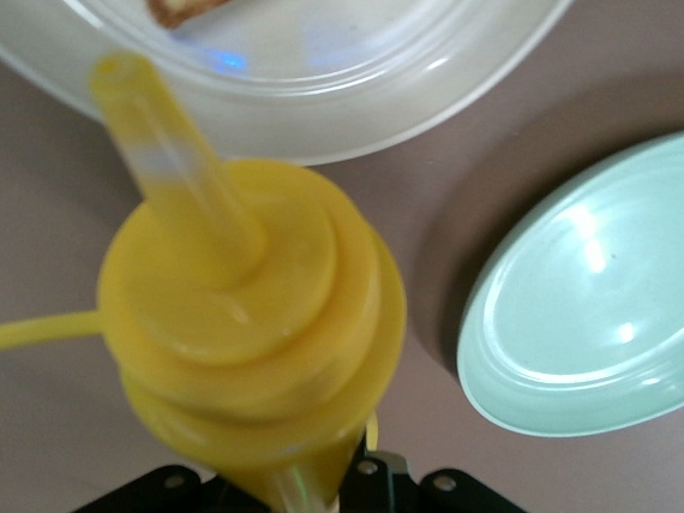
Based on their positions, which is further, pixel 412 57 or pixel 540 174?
pixel 540 174

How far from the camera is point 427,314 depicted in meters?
0.243

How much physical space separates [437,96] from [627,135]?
10.0 centimetres

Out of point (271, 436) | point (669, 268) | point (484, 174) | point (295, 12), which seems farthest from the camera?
point (669, 268)

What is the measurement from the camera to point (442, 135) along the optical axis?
0.187m

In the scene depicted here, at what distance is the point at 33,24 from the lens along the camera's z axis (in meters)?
0.136

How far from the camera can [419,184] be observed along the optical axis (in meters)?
0.199

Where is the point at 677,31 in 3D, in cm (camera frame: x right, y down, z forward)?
(12.9, -8.6, 17.4)

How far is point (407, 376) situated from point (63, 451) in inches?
8.13

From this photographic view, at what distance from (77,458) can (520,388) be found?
10.56 inches

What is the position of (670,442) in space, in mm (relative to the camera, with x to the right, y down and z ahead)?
(267, 151, 363)

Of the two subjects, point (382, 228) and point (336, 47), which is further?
point (382, 228)

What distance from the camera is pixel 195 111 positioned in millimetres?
157

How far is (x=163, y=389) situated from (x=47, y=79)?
0.370ft

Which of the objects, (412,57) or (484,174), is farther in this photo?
(484,174)

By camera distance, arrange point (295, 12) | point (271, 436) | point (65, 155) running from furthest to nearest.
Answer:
point (65, 155) → point (295, 12) → point (271, 436)

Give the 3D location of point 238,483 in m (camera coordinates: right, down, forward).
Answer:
(-0.024, 0.053, 0.108)

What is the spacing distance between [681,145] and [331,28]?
0.470ft

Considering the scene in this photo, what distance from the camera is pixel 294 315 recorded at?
0.086m

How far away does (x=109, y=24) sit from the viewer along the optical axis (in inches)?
5.69

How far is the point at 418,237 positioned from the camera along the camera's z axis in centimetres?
21.3

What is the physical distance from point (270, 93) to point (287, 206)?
0.080 metres

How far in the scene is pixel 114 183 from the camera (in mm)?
184
